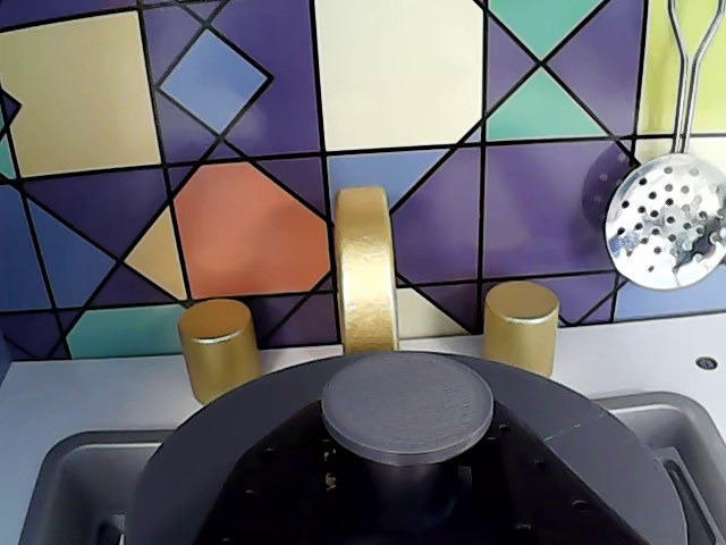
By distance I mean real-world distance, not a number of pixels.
Based on this photo, what's the distance between point (320,161) and point (254,200)? No need to be exact.
Answer:
3 cm
Is the gap between the camera and the gold arched faucet smaller than 31 cm? (yes/no)
If something is missing from the image, reply "absent".
Answer:
yes
Depth reading at point (244,365)? No need to be exact.
Answer:
29 cm
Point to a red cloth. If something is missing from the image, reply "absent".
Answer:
absent
